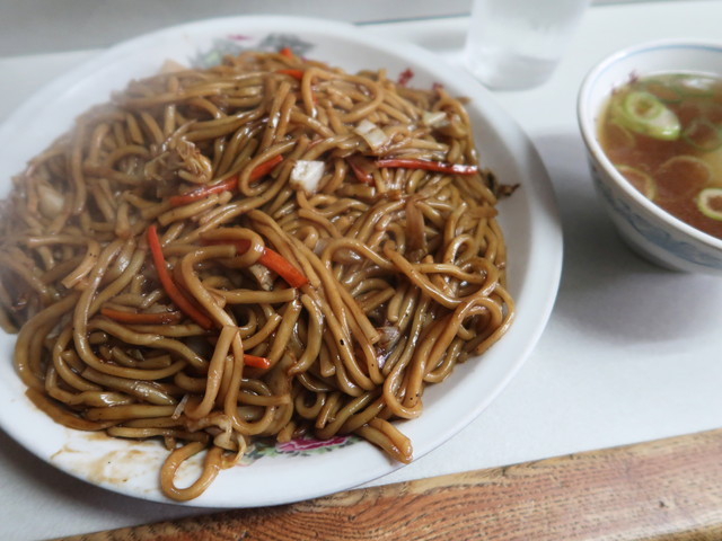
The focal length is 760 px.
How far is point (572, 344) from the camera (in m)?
0.315
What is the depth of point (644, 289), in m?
0.331
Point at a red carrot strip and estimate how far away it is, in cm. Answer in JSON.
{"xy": [226, 183], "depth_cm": 29.9}
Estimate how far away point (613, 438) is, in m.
0.292
